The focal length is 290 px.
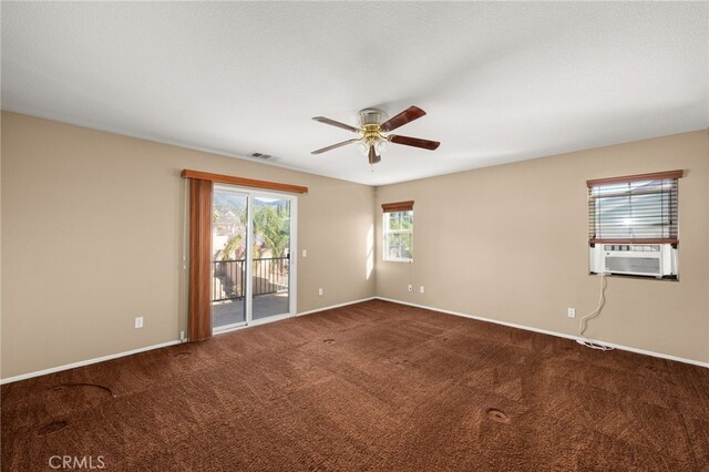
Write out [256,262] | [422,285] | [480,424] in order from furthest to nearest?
[422,285] → [256,262] → [480,424]

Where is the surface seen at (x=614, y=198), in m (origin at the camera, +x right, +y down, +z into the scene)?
(3.33, -0.48, 3.72)

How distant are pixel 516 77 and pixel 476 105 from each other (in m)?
0.49

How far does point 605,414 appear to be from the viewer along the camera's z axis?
89.7 inches

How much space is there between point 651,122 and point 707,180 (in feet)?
3.12

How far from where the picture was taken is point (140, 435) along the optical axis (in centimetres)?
203

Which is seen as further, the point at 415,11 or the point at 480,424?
the point at 480,424

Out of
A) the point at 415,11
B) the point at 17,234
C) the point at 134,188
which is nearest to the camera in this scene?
the point at 415,11

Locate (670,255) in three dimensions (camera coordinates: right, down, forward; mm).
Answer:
(3686, 226, 3381)

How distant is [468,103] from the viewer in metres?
2.61

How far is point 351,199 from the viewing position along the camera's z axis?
6039mm

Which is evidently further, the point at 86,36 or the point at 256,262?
the point at 256,262

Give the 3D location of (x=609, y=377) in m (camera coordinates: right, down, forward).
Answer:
(2.55, 1.41, 2.89)

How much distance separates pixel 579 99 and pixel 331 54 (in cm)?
220

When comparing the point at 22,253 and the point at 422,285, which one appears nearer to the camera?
the point at 22,253

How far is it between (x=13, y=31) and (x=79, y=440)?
103 inches

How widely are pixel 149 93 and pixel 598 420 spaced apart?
4.47 metres

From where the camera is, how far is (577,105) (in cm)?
265

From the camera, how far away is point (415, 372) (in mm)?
3010

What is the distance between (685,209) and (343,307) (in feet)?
16.2

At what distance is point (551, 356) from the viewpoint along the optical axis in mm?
3410

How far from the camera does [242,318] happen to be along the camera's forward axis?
15.1 feet

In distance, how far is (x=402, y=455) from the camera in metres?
1.85
